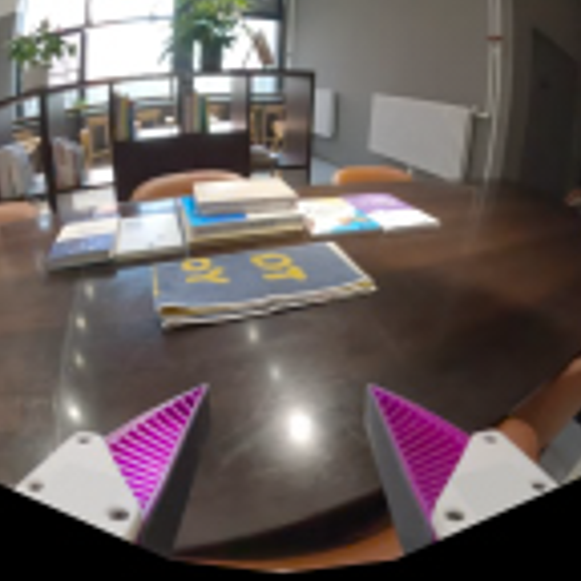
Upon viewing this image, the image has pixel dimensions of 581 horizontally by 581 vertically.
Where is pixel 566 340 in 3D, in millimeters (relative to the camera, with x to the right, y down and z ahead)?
(503, 109, 488)

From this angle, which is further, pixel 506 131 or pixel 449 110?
pixel 449 110

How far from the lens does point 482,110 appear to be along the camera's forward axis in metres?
2.361

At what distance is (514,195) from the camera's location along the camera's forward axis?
4.282 ft

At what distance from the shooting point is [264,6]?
186.50 inches

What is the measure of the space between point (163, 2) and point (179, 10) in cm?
446.7

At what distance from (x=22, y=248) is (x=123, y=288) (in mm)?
409

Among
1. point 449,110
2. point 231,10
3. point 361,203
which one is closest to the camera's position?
point 361,203

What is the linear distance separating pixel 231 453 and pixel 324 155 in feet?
17.440

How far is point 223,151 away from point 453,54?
2385 mm

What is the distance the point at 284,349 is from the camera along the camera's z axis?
48.8 centimetres

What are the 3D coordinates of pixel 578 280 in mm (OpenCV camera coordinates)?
(742, 0, 675)

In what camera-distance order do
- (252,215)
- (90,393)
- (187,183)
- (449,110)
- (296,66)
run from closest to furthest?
(90,393), (252,215), (187,183), (449,110), (296,66)

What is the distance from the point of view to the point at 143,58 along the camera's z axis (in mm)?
4667

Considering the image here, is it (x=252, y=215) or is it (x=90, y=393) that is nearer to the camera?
(x=90, y=393)

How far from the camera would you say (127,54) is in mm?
4525

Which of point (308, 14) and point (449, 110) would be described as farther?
point (308, 14)

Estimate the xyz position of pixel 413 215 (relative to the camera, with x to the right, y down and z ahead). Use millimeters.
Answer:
(345, -202, 929)

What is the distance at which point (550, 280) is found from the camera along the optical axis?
2.208 feet

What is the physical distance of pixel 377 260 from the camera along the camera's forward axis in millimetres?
727

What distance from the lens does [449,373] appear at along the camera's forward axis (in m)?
0.449

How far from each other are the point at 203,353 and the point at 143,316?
5.25 inches

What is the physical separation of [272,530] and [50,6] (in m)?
7.120
